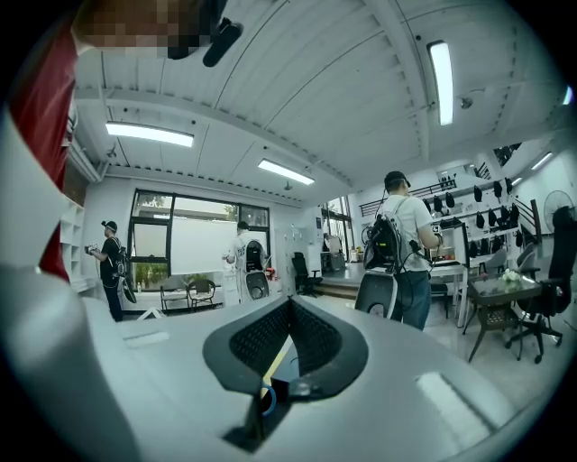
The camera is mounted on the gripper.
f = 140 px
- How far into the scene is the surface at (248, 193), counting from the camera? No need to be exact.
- Approx. 11 ft
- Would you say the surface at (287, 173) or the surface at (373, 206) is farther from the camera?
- The surface at (373, 206)
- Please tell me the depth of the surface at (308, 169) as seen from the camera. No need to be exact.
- Approx. 9 ft
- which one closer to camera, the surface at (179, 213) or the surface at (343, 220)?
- The surface at (179, 213)
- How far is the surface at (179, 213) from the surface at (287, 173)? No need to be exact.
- Approx. 8 ft
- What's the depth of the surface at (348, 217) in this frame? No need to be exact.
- Approx. 18 ft
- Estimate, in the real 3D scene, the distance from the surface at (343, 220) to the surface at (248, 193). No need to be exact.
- Approx. 13 ft
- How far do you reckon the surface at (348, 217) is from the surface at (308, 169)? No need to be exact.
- Approx. 12 ft
